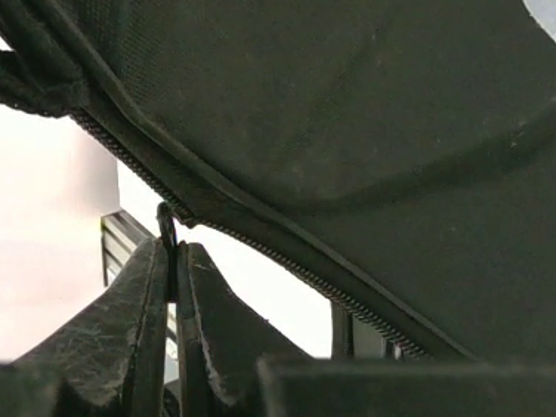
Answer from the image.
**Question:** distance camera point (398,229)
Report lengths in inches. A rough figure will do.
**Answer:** 8 in

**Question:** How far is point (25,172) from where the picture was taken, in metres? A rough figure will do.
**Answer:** 0.62 m

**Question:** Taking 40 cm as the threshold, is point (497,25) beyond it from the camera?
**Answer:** Nope

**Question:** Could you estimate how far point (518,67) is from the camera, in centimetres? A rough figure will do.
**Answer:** 22 cm

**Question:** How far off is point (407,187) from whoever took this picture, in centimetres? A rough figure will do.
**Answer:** 20 cm

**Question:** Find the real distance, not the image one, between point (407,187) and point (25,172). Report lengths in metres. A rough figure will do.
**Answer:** 0.52 m

